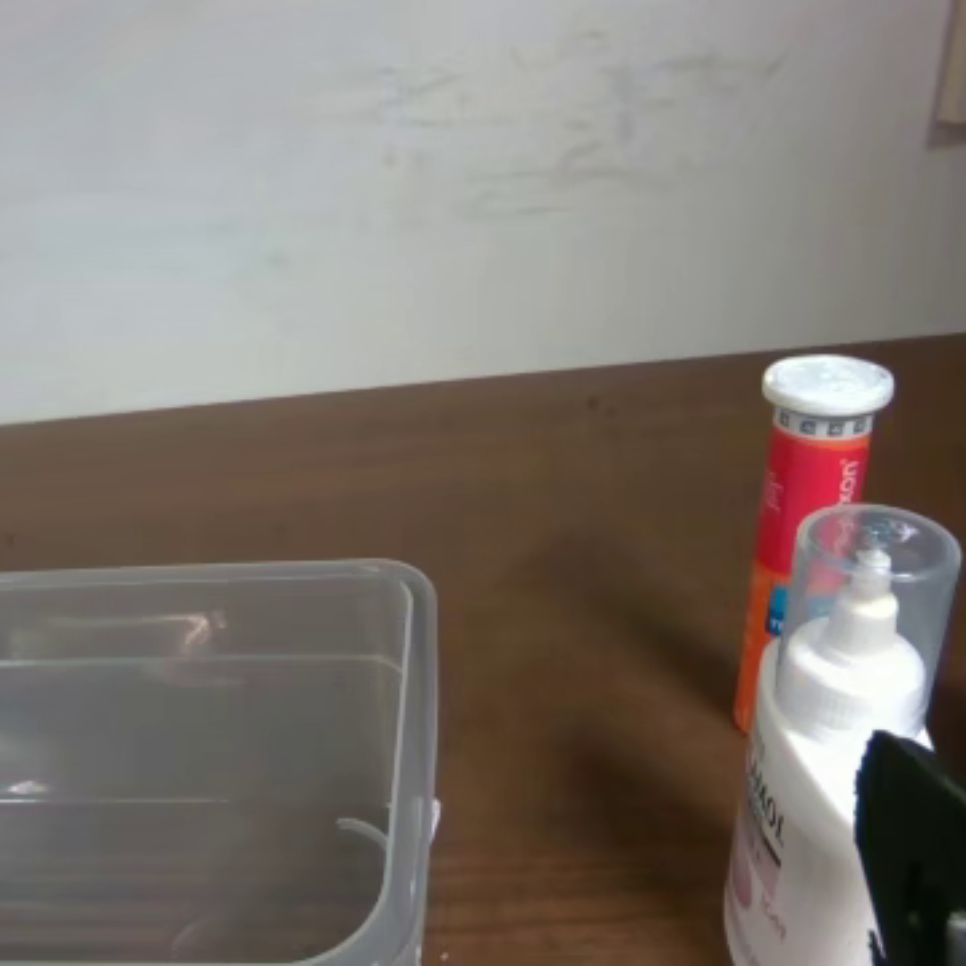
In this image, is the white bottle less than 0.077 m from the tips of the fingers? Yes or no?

No.

